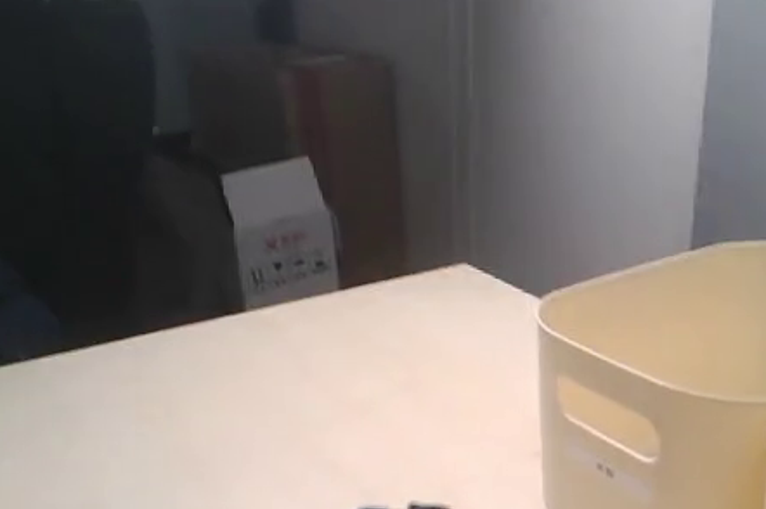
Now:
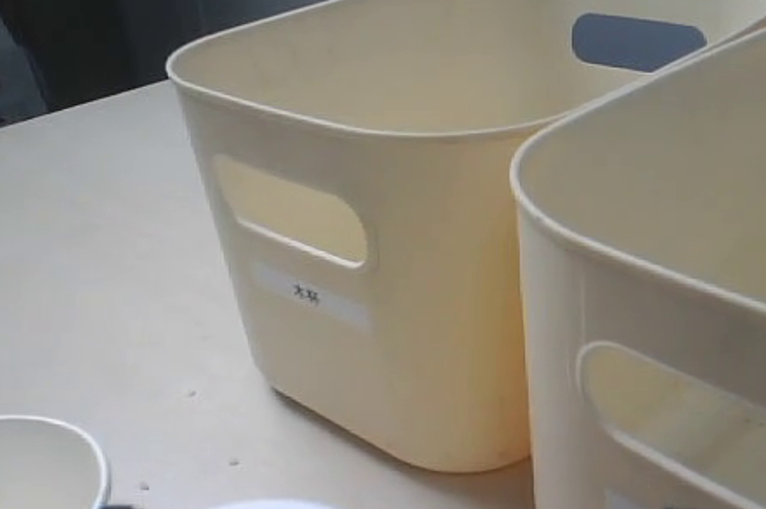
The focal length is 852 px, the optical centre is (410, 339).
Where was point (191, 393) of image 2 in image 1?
out of view
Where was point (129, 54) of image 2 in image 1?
[402, 213]
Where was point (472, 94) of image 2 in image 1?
[725, 332]
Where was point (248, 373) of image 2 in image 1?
out of view
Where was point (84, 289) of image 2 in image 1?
[418, 431]
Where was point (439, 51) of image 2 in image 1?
[705, 301]
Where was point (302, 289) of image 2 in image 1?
[602, 467]
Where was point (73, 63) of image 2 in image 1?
[361, 221]
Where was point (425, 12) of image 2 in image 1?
[698, 276]
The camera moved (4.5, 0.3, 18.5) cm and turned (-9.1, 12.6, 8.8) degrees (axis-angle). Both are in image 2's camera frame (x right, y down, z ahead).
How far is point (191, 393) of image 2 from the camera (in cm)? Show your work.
Match in image 1: out of view, so can't triangulate
Depth by eye ≈ 39.7 cm
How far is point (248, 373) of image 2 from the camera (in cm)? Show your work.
Match in image 1: out of view, so can't triangulate
Depth by eye ≈ 40.7 cm
